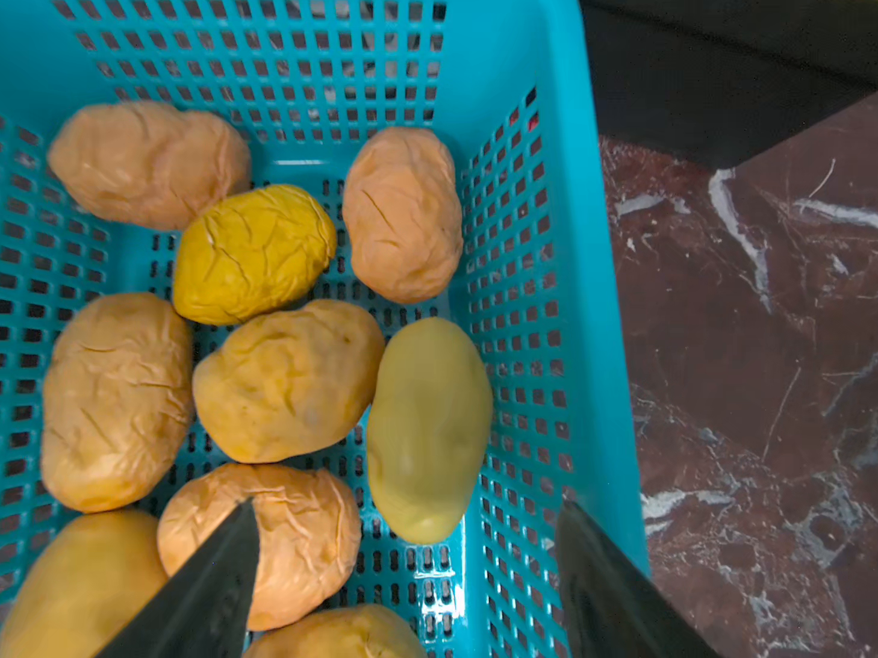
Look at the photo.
With respect to the gripper tips, the lateral displacement of the basket at (x=327, y=39) is 3.7 centimetres to the left.
For the fingertips to be even with the basket at (x=327, y=39), the arm must advance 15.3 centimetres.
Getting the fingertips onto the yellow-green potato at (x=95, y=578) requires moving 12.1 centimetres to the left, 7.5 centimetres down and 3.1 centimetres forward.
To be level with the yellow-orange potato at (x=303, y=503), the gripper must still advance 5.6 centimetres.
